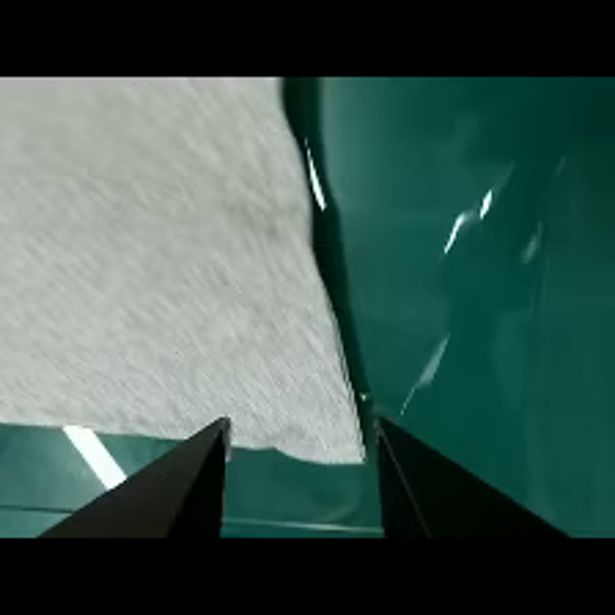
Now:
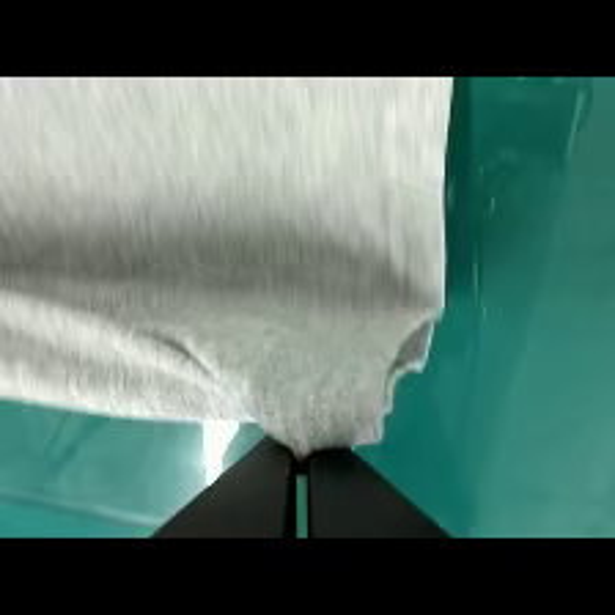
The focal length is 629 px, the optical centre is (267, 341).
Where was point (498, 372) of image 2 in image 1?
[423, 356]
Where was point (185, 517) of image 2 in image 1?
on the gripper
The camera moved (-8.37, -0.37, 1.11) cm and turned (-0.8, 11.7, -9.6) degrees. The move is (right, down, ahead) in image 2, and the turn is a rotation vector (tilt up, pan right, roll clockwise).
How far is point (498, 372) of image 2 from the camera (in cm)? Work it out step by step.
Match in image 1: (423, 356)
Lens distortion: small
With the camera's turn undone = (423, 356) rotated by (0.8, -11.7, 9.6) degrees = (288, 361)
Shift in x = 288 - 498 = -210 px
Pixels from centre = 288 - 267 = 21 px
Depth = (focal length * move right - pixels from centre * move ahead) / shift = (629 * (-8.37) - 21 * 1.11) / (-210) = (-5264.73 - 23.31) / (-210) = -5288.04 / (-210) = 25.2 cm
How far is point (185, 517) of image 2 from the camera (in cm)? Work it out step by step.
Match in image 1: it moves with the camera, so can't triangulate
Depth: about 11.1 cm
